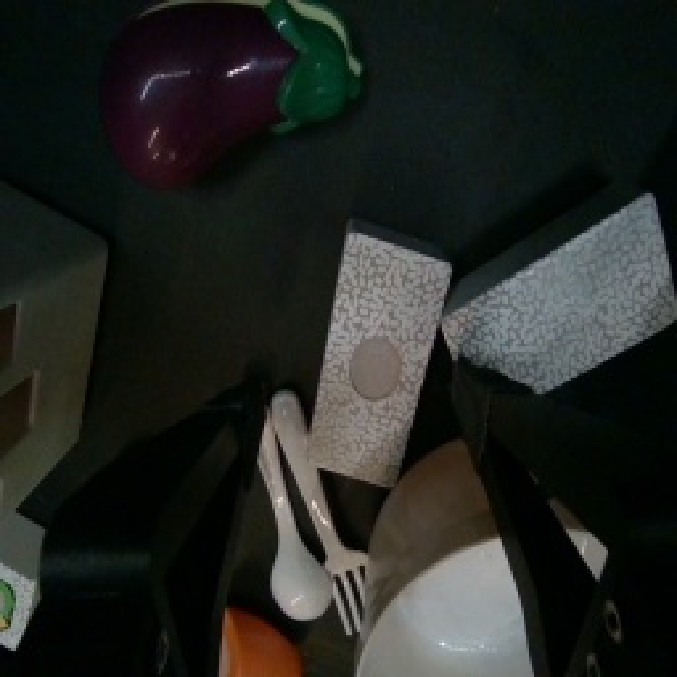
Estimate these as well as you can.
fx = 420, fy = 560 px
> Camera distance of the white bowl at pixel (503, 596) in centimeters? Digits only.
19.2
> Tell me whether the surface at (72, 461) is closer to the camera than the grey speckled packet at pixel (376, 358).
no
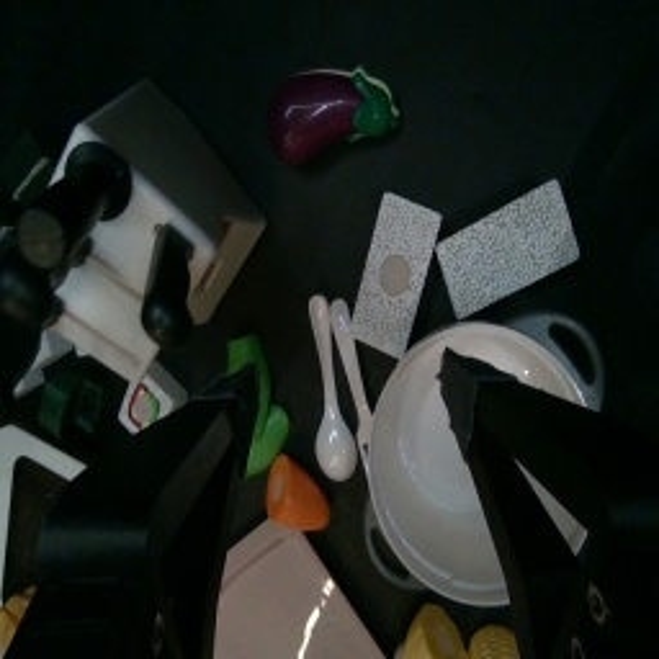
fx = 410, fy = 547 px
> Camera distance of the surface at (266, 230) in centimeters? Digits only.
28.7
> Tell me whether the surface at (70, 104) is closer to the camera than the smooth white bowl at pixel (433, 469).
no
